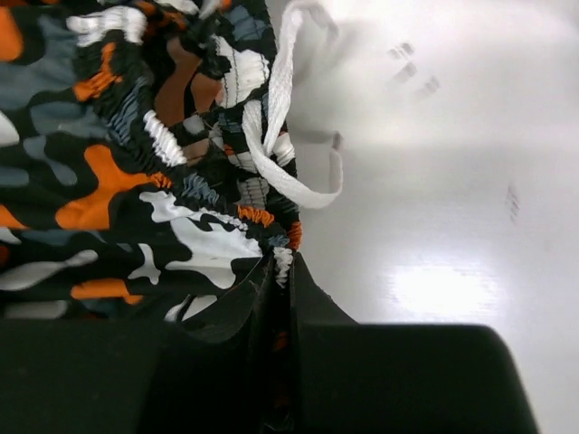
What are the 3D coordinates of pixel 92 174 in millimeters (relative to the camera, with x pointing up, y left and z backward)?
(17, 87, -150)

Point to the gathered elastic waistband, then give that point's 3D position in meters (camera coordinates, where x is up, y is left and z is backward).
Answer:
(269, 219), at (-0.002, 0.011, -0.138)

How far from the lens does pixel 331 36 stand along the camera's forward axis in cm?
17.8

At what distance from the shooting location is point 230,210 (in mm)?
135

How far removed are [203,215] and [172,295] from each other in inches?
2.13

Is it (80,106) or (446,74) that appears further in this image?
(446,74)

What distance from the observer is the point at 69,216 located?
0.16 meters

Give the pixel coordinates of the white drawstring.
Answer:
(281, 118)

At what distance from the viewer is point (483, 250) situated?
0.650 feet

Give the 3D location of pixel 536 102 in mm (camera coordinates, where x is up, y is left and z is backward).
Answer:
(56, -119, -175)

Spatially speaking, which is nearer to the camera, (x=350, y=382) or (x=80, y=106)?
(x=350, y=382)

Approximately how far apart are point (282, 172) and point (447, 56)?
0.11 metres

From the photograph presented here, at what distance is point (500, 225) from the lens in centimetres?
19.4

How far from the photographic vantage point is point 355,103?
18.5cm

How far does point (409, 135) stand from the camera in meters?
0.19

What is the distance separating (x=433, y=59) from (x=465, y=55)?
15mm

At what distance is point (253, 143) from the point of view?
0.440ft

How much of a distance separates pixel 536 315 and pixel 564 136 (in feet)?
0.34
